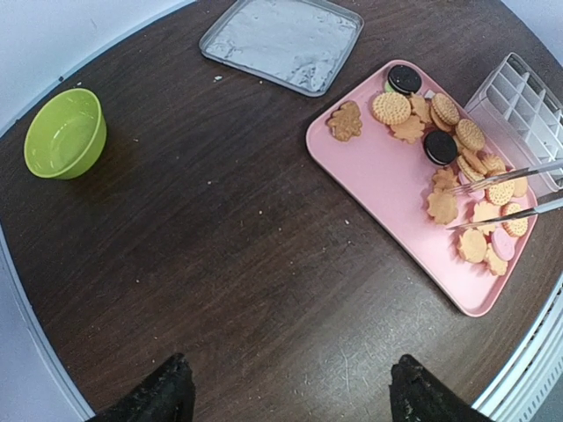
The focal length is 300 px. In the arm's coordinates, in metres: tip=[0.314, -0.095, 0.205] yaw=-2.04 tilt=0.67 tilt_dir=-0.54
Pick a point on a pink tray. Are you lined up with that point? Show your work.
Pink tray: pixel (385, 171)
Going straight down, the gripper lands at: (279, 321)
Error right in the picture ~ 0.119 m
Error up in the picture ~ 0.163 m
Picture right, in the arm's axes = (cos(yaw), sin(yaw)) = (cos(-2.04), sin(-2.04)) = (-0.452, -0.892)
Picture up, in the arm's axes = (-sin(yaw), cos(yaw)) = (0.892, -0.452)
Move = error right * picture right + error up * picture up = 0.119 * (-0.452, -0.892) + 0.163 * (0.892, -0.452) = (0.092, -0.180) m
New position = tip + move = (0.314, -0.095) + (0.092, -0.180) = (0.406, -0.275) m
Length of the move = sqrt(0.092**2 + (-0.180)**2) = 0.202 m
Lined up (within 0.02 m)? 0.202 >= 0.02, so no
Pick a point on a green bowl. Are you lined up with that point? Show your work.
Green bowl: pixel (65, 140)
Going straight down, the gripper lands at: (279, 321)
Error right in the picture ~ -0.274 m
Error up in the picture ~ 0.193 m
Picture right, in the arm's axes = (cos(yaw), sin(yaw)) = (cos(-2.04), sin(-2.04)) = (-0.452, -0.892)
Picture up, in the arm's axes = (-sin(yaw), cos(yaw)) = (0.892, -0.452)
Move = error right * picture right + error up * picture up = -0.274 * (-0.452, -0.892) + 0.193 * (0.892, -0.452) = (0.296, 0.157) m
New position = tip + move = (0.314, -0.095) + (0.296, 0.157) = (0.610, 0.062) m
Length of the move = sqrt(0.296**2 + 0.157**2) = 0.335 m
Lined up (within 0.02 m)? 0.335 >= 0.02, so no
